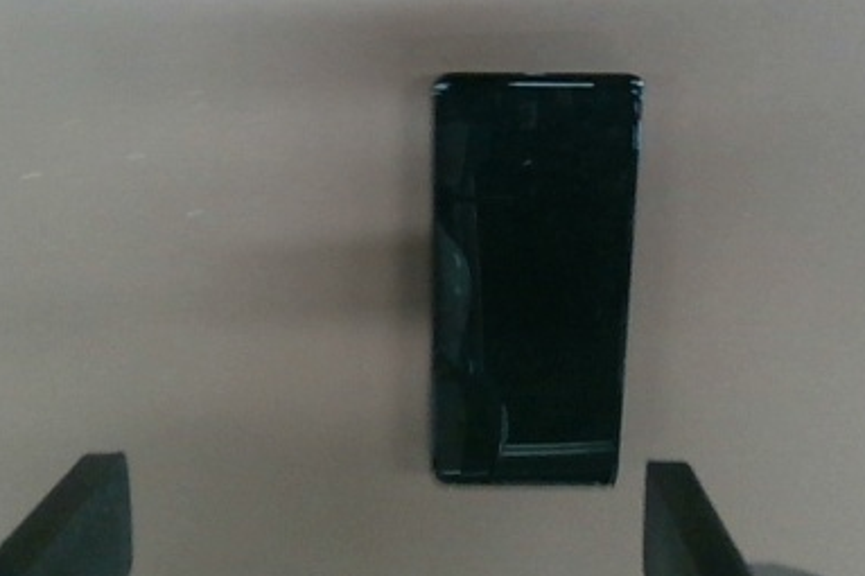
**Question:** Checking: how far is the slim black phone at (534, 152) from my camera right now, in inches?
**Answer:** 11.4

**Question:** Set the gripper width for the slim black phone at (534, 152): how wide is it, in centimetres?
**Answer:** 6.7

